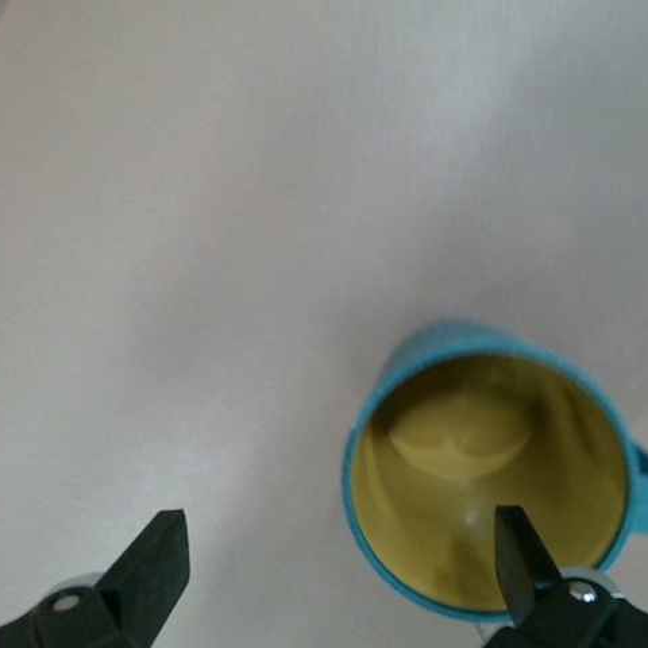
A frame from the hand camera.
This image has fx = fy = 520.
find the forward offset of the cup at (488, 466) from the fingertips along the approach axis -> 65 millimetres.
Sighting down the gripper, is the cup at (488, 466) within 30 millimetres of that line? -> No.
